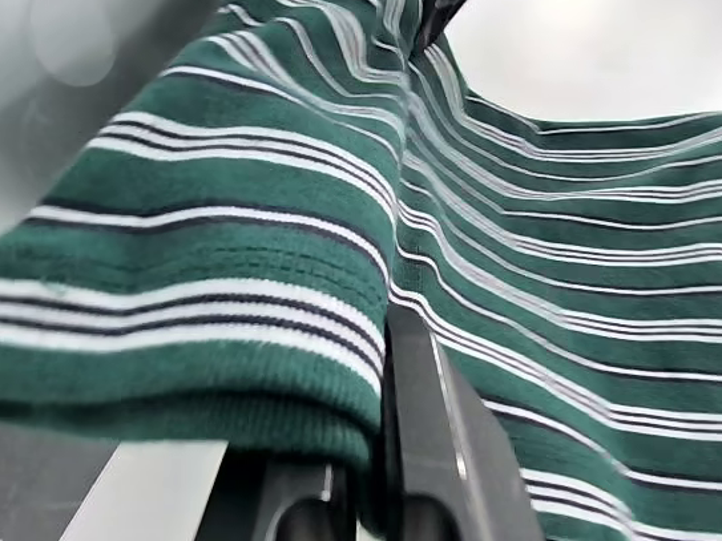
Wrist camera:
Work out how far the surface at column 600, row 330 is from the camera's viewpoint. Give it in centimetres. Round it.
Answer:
14
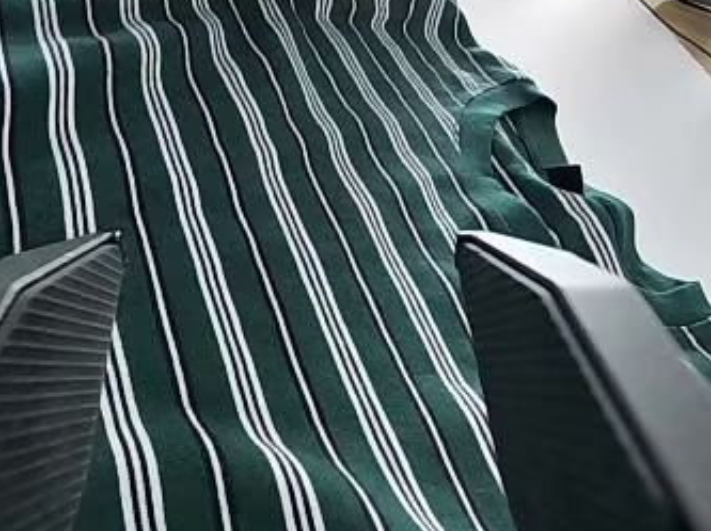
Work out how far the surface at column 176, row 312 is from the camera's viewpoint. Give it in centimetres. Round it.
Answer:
19
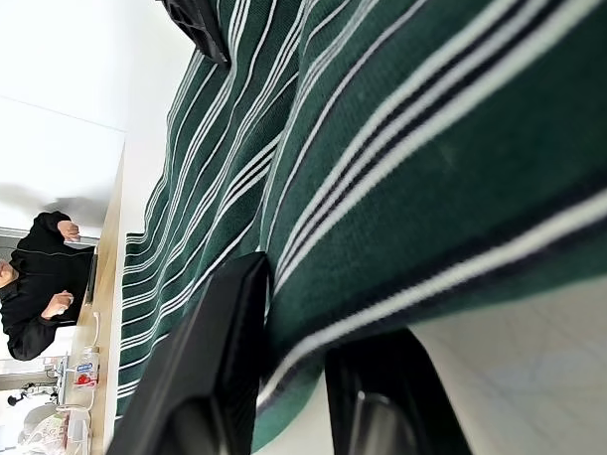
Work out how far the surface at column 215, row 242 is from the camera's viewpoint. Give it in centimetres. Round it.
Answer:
14
